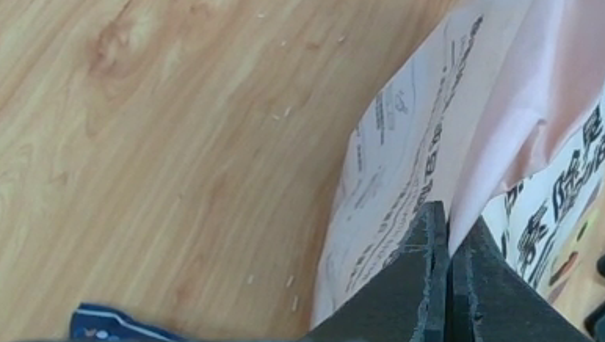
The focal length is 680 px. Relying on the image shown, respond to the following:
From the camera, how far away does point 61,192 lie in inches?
16.86

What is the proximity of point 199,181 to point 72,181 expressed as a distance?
0.229 feet

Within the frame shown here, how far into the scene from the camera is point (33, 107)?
44.2 centimetres

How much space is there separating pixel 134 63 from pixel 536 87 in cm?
35.3

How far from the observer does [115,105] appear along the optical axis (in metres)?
0.44

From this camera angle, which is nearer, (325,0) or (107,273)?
(107,273)

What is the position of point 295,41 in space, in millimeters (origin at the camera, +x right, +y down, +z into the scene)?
(-3, -87, 463)

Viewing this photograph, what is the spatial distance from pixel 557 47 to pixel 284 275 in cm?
29.8

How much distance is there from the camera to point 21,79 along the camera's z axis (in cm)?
44.7

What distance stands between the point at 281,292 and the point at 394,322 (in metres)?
0.34

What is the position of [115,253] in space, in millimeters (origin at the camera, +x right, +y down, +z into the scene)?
(-102, 46, 419)

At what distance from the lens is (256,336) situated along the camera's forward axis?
408mm

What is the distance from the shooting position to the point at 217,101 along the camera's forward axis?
448 mm

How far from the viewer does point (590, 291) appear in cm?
42.0

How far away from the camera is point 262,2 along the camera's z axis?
470 mm

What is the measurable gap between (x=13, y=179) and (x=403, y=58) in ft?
0.81

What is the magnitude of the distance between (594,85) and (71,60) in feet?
1.24

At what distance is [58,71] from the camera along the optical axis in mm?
450

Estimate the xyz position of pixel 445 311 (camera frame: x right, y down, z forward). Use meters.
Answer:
(0.020, 0.019, 0.092)
